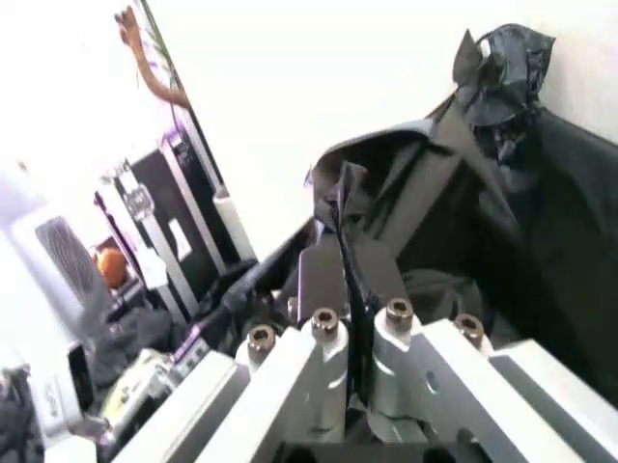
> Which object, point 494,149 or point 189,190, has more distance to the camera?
Point 189,190, by depth.
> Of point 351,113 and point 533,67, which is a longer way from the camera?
That would be point 351,113.
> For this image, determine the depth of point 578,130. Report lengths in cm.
Its depth is about 27.5cm.
